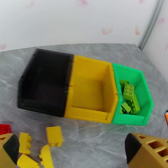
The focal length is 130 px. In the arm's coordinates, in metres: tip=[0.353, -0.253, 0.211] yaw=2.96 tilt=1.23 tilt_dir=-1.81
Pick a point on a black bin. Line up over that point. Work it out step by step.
Black bin: at (43, 85)
Where the gripper would land: (57, 161)
Offset right in the picture ≈ -0.055 m
Offset up in the picture ≈ 0.219 m
Picture right, in the arm's axes = (cos(yaw), sin(yaw)) = (cos(2.96), sin(2.96)) = (-0.984, 0.181)
Picture up, in the arm's axes = (-sin(yaw), cos(yaw)) = (-0.181, -0.984)
Move = offset right · picture right + offset up · picture up = -0.055 · (-0.984, 0.181) + 0.219 · (-0.181, -0.984) = (0.014, -0.225) m
Target = tip + move = (0.353, -0.253) + (0.014, -0.225) = (0.367, -0.478) m
Distance to move = √(0.014² + (-0.225)²) = 0.225 m
Lined up before moving (within 0.02 m)? 0.225 ≥ 0.02, so no
